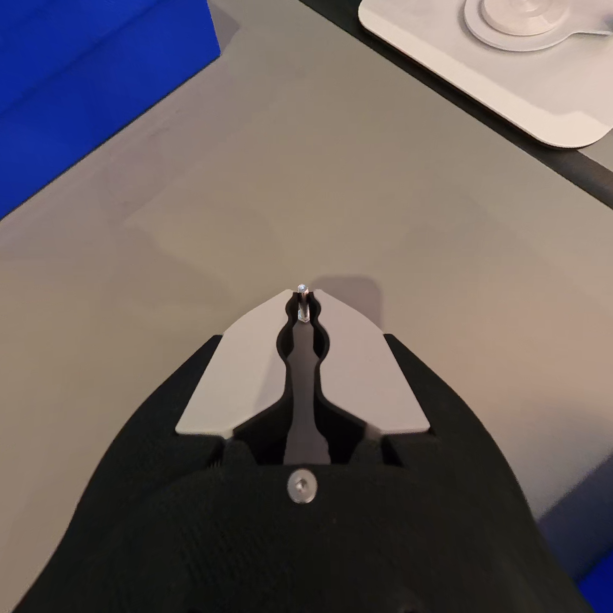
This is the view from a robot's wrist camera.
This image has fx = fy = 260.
**Camera distance of pixel (82,84)?
(a) 25.1 inches
(b) 3.9 inches
(c) 7.3 inches
(d) 13.6 inches**
c

**How far is pixel (44,507) to pixel (372,65)?
(a) 7.5 inches
(b) 15.5 inches**
b

**Please report the distance between the lens and pixel (532,339).
(a) 6.1 inches
(b) 4.3 inches**
a

**Quick one: depth of pixel (298,50)?
(a) 4.4 inches
(b) 2.2 inches
(c) 9.0 inches**
c

**At what distance from the camera does pixel (372,65) appear?
(a) 8.5 inches
(b) 13.5 inches**
a

**What's the z-distance of pixel (508,205) from the camera?
(a) 20.8 inches
(b) 6.9 inches
(c) 36.1 inches
(d) 12.0 inches**
b

